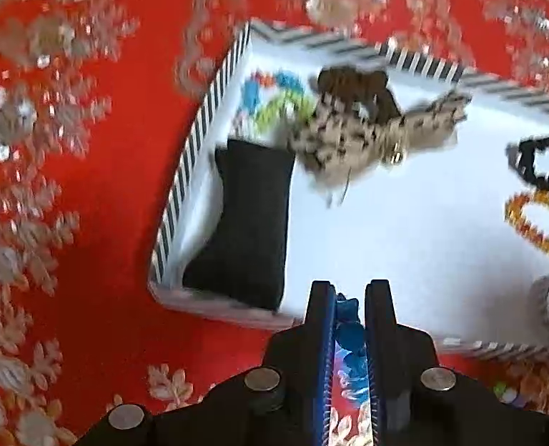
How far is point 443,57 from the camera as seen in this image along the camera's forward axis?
384mm

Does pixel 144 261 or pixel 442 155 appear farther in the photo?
pixel 442 155

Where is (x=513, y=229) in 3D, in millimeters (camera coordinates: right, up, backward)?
(176, -7, -293)

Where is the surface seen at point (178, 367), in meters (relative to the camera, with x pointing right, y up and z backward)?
(-0.057, -0.083, -0.241)

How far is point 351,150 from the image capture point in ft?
0.954

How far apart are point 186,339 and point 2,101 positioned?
0.264 meters

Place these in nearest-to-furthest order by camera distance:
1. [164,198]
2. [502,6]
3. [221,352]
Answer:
[221,352] → [164,198] → [502,6]

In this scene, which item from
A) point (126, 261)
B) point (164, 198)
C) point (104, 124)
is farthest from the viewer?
point (104, 124)

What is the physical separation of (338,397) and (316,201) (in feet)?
0.422

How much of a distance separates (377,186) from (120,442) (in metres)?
0.262

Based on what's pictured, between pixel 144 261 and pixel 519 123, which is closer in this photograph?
pixel 144 261

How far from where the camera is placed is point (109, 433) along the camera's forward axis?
72 mm

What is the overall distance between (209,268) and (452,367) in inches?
6.11

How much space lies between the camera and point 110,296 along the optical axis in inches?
10.15

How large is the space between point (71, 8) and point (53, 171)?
21.0cm

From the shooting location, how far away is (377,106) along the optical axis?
12.65 inches

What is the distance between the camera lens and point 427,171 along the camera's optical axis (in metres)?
0.313

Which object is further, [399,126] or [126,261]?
[399,126]

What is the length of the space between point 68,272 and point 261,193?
0.447ft

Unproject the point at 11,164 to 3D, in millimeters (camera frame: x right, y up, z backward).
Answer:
(-207, 39, -296)

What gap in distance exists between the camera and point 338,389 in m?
0.238

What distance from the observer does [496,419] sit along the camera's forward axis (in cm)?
6.5

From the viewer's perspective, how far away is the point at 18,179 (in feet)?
0.951
